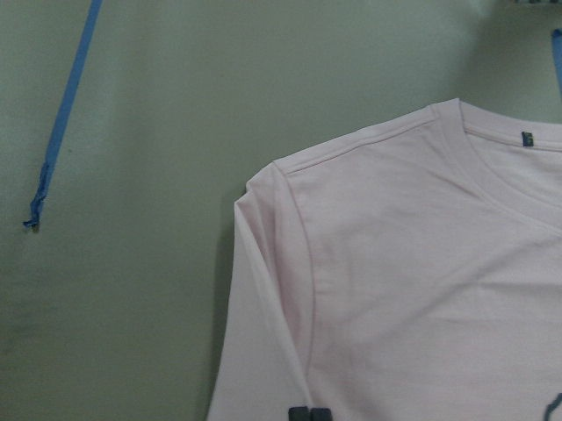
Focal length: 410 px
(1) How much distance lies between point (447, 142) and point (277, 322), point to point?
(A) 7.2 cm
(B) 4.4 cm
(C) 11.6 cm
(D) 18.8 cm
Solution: D
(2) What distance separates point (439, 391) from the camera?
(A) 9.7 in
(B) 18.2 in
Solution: A
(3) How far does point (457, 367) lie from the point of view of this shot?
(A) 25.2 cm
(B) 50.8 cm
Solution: A
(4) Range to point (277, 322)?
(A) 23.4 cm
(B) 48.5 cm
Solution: A
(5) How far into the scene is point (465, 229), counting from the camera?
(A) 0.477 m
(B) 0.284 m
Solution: B
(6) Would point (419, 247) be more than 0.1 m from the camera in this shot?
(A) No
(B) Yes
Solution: B
